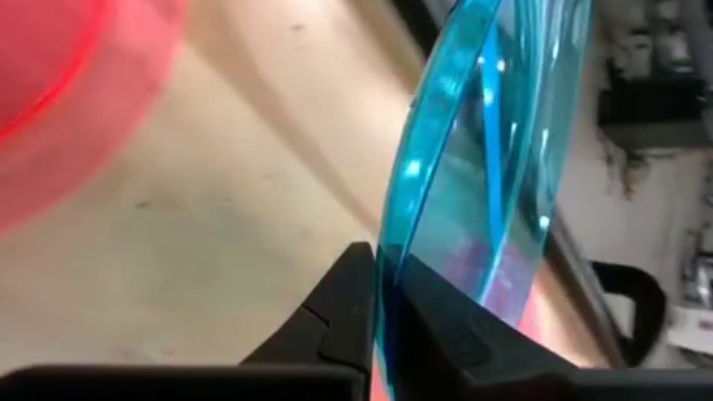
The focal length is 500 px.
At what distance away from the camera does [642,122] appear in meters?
3.194

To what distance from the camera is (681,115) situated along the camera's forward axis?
3066 millimetres

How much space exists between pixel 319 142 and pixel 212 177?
0.175ft

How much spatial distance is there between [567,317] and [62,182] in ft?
1.351

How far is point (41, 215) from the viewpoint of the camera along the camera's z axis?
0.427 feet

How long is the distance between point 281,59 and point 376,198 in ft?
0.263

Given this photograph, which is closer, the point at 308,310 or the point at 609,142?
the point at 308,310

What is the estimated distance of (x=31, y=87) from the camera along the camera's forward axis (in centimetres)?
12.6

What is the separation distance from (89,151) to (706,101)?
365.1 cm

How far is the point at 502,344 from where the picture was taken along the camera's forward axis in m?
0.065

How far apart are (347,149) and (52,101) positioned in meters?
0.120

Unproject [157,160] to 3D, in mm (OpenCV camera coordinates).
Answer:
(-63, -12, 155)

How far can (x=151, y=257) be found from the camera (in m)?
0.155

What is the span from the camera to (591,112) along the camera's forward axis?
320.5cm

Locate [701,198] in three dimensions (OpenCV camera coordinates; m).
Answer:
(3.813, -0.030, 5.695)

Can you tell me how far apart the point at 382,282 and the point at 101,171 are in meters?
0.097

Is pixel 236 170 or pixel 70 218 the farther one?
pixel 236 170

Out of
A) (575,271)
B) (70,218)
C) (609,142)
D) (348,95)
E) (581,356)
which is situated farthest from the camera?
(609,142)

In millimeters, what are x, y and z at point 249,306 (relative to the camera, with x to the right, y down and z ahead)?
(-40, 39, 185)

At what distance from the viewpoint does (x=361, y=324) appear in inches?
2.76

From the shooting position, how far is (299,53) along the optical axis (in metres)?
0.197

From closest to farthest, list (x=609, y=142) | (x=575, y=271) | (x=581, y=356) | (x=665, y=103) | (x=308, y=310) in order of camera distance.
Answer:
(x=308, y=310) → (x=575, y=271) → (x=581, y=356) → (x=665, y=103) → (x=609, y=142)

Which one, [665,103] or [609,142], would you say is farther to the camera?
[609,142]
